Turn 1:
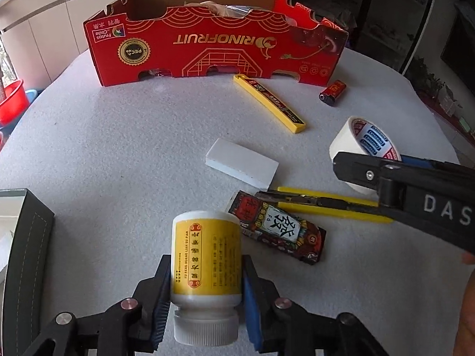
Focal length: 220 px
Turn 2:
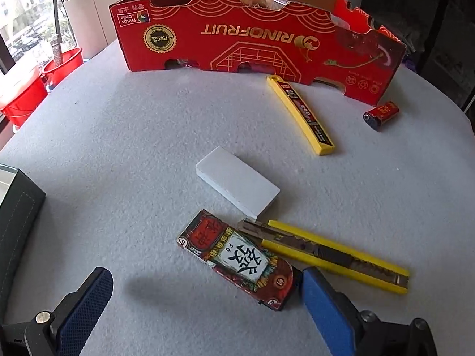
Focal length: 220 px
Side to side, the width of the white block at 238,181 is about 25 mm.
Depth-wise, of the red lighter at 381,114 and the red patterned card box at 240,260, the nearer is the red patterned card box.
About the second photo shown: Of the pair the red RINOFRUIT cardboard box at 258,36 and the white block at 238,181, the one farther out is the red RINOFRUIT cardboard box.
